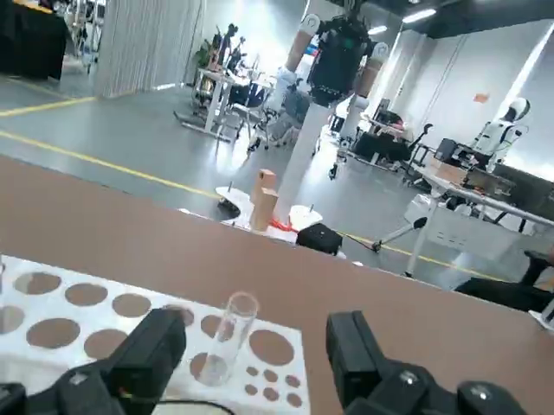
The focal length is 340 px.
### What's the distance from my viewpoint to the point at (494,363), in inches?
18.1 in

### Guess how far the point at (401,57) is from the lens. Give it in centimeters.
629.9 cm

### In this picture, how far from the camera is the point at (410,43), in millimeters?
6190 mm

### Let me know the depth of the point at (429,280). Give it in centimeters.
251.9 cm

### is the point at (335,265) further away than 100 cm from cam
No

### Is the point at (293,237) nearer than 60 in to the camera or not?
No

